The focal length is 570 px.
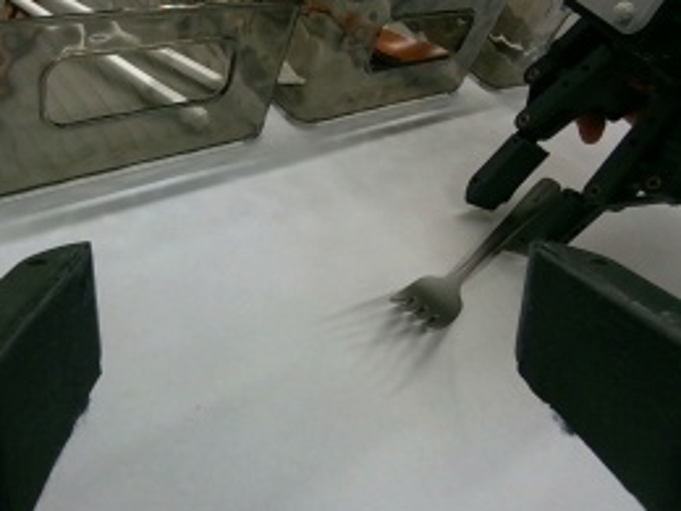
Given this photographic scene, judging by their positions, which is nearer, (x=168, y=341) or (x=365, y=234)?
(x=168, y=341)

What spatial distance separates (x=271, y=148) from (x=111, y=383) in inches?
6.06

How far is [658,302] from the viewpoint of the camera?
8.4 centimetres

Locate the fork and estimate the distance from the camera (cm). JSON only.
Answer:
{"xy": [443, 294], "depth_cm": 25.4}

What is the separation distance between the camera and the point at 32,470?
6.6 centimetres

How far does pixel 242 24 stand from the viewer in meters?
0.23

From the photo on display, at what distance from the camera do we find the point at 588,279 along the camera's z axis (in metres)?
0.09

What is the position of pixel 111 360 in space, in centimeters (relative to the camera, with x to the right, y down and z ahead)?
(-7.8, 3.6, 18.5)

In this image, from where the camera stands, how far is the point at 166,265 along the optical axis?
0.22 metres

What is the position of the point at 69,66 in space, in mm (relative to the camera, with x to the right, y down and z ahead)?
(-141, -98, 276)

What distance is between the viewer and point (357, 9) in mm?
267

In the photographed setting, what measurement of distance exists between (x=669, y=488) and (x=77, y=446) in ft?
0.49

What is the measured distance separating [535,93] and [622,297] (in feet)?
0.75

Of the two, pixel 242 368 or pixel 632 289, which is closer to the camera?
pixel 632 289

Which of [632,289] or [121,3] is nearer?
[632,289]

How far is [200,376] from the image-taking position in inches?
7.62

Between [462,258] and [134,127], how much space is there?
6.45 inches

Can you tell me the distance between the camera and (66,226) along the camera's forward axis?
8.43 inches
